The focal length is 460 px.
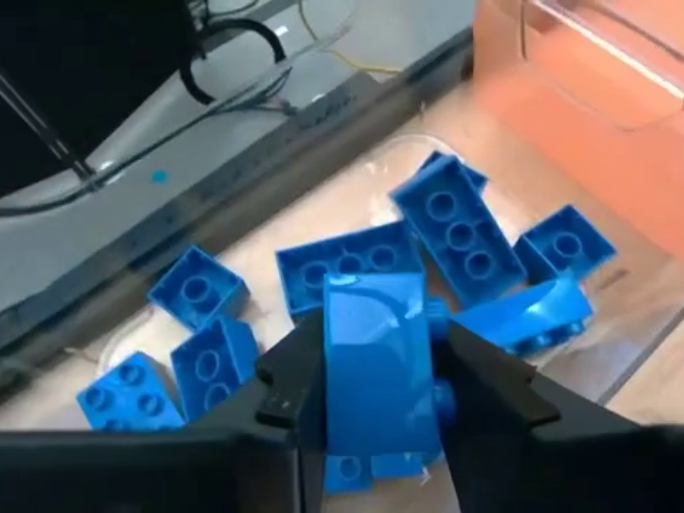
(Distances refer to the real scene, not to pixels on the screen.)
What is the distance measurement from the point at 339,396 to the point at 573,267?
164mm

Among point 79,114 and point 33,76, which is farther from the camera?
point 79,114

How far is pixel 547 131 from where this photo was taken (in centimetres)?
24.6

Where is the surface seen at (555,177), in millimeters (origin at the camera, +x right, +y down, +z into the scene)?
(117, -43, 253)

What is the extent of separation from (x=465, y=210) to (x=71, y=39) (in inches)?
45.27

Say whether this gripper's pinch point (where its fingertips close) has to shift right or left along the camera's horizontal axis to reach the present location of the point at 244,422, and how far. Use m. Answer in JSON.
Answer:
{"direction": "left", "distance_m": 0.022}

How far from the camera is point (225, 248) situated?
0.237 meters

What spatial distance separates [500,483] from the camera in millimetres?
67

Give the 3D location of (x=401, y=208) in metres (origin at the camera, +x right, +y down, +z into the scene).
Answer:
(0.027, -0.021, 0.208)

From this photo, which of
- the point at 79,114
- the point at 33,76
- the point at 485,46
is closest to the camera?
the point at 485,46

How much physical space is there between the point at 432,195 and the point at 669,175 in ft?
0.370

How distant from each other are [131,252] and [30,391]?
0.079 m

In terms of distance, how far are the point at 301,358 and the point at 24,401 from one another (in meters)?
0.197

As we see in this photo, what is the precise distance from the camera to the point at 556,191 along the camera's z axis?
0.249 metres

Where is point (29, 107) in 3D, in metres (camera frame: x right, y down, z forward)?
(-0.723, -0.344, 1.054)

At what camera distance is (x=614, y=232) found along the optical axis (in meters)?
0.239

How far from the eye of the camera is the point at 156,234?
8.74 inches

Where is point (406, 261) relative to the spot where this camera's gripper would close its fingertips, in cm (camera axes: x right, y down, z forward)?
(1.9, -1.8, 9.4)

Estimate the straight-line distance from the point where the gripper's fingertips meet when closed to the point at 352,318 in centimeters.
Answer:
3.1

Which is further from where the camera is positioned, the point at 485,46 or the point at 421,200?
the point at 485,46

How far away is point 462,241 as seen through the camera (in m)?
0.202

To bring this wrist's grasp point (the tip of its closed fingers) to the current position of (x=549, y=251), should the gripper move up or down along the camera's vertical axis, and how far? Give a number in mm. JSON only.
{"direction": "up", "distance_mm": 22}

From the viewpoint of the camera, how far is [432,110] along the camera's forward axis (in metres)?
0.275

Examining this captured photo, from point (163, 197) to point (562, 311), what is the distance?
19.0 centimetres

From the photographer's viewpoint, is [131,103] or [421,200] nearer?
[421,200]

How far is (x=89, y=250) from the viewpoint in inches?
8.57

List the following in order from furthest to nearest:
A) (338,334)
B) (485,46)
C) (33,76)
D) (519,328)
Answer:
(33,76) → (485,46) → (519,328) → (338,334)
